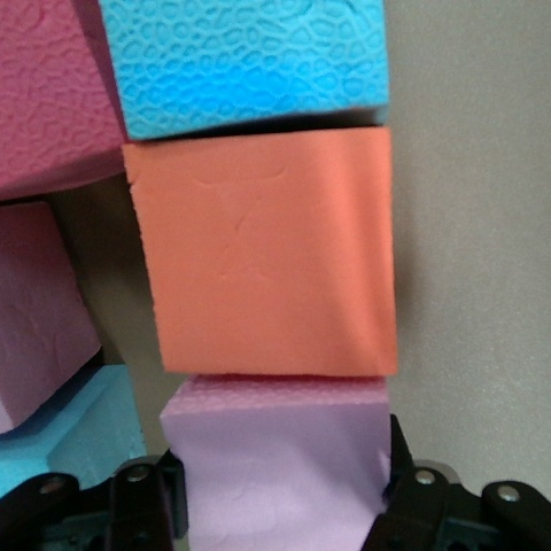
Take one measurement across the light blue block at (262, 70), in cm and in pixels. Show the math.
True size ≈ 5.9 cm
Opposite edges: (114, 70), (387, 70)
Size in the image = 387 - 114 = 273 px
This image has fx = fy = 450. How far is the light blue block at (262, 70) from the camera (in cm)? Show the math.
Distance = focal length * true size / size in the image = 450 * 5.9 / 273 = 9.7 cm
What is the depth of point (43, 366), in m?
0.146
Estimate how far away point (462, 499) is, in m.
0.112
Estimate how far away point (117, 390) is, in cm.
17.6
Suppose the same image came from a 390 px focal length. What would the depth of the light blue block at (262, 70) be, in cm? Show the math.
Distance = focal length * true size / size in the image = 390 * 5.9 / 273 = 8.4 cm
